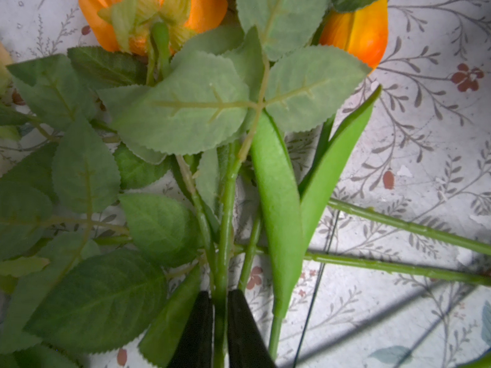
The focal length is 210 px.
Prompt: If we only count the gripper's forward direction, how far is the green stem @ (427, 231) from the fingertips? Measure in cm.
Response: 3.3cm

Prompt: Up or down, and how much, to bring the fingers in line with the green stem @ (427, 231) in the wrist camera picture? Measure in cm.
Response: 1.0cm up

Prompt: gripper has to go left to reach the green stem @ (427, 231)? Reply YES or NO.
Response: NO

